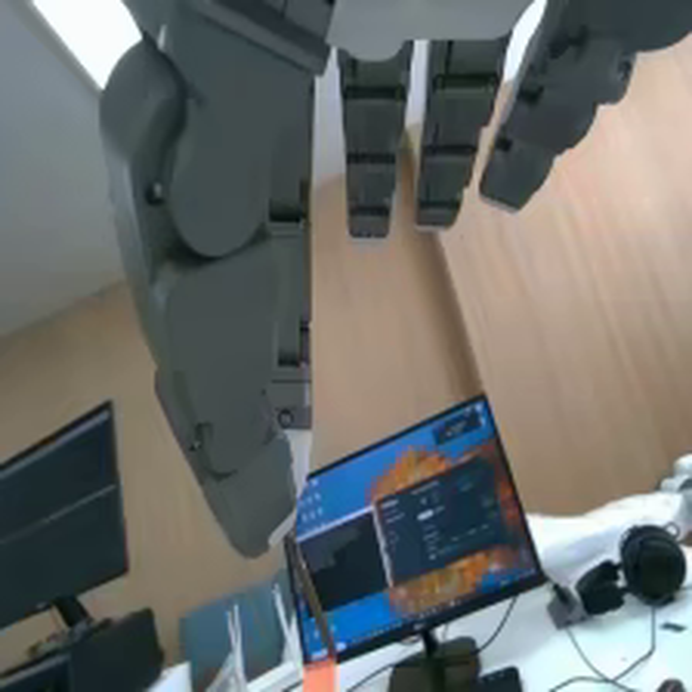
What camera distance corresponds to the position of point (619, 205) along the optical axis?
105.70 inches

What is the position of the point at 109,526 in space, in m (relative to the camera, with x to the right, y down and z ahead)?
(-0.589, 0.336, 1.026)

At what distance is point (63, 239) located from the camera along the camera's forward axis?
2604 mm

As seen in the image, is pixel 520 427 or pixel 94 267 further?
pixel 94 267

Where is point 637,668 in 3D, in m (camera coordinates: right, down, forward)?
(0.463, 0.394, 0.678)

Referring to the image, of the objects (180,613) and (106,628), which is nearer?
(106,628)

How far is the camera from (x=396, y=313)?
2.831 m

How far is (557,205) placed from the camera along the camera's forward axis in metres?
2.682

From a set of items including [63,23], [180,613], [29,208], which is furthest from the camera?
[180,613]

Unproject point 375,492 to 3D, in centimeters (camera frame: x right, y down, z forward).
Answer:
(5.9, 26.5, 100.5)

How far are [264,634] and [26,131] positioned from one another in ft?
7.310

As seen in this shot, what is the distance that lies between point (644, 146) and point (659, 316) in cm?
87.9

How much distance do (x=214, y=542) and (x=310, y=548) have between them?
76.63 inches

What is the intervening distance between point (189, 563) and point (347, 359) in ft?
4.634

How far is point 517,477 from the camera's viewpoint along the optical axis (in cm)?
235.7

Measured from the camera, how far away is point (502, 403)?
243.8cm

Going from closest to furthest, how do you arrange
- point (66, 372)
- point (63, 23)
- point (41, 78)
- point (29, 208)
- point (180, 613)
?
point (63, 23)
point (41, 78)
point (29, 208)
point (180, 613)
point (66, 372)

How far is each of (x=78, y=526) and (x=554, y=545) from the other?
114.6 cm

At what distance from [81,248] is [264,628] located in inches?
83.29

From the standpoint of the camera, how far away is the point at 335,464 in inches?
41.27

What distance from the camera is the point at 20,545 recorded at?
3.589ft

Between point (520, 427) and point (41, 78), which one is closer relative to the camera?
point (41, 78)

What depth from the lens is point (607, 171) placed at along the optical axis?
272.9 centimetres
